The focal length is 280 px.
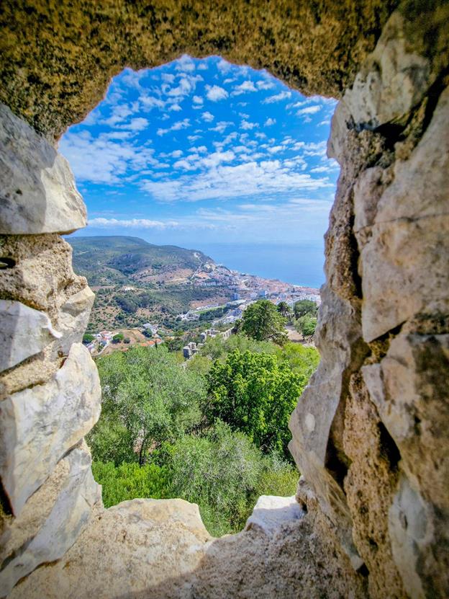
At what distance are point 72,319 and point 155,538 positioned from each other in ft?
12.1

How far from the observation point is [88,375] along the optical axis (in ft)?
13.4

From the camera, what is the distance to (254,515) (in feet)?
15.6

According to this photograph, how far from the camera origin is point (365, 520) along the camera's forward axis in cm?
270

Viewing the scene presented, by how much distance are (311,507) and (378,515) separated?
2005mm

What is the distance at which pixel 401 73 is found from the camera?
2.14m

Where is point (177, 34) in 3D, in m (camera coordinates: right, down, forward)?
(-0.49, -2.73, 2.86)

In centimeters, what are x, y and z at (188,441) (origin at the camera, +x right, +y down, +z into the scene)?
(-139, 542, 1059)

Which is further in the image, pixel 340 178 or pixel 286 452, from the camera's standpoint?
pixel 286 452

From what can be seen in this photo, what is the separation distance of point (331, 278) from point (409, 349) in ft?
3.54

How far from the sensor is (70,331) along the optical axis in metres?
3.80

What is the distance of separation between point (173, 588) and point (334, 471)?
2796mm

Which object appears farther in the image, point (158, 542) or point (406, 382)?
point (158, 542)

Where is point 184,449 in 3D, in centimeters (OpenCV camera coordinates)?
(-143, 537, 995)

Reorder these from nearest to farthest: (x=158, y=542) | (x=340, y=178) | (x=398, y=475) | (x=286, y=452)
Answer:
(x=398, y=475) < (x=340, y=178) < (x=158, y=542) < (x=286, y=452)

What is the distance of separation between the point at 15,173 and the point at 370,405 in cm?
419

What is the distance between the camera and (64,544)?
3.82 metres

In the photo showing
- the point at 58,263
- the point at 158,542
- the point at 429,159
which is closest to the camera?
the point at 429,159

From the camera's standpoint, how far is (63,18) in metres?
2.56

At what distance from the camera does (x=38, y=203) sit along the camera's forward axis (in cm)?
312

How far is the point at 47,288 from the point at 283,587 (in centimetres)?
477

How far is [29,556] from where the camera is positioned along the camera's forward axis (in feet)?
10.9
